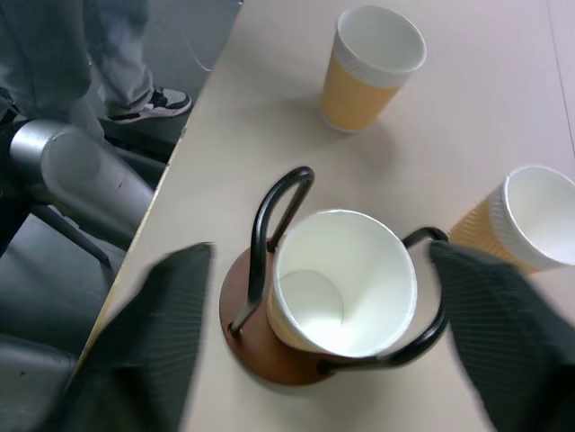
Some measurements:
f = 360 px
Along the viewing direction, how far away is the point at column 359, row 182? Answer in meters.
0.320 meters

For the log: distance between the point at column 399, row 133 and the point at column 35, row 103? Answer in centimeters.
81.9 centimeters

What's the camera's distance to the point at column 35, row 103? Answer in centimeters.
79.3 centimeters

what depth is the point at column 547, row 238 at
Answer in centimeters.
25.3 centimeters

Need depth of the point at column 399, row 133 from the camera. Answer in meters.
0.355 meters

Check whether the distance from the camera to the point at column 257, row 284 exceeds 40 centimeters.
no

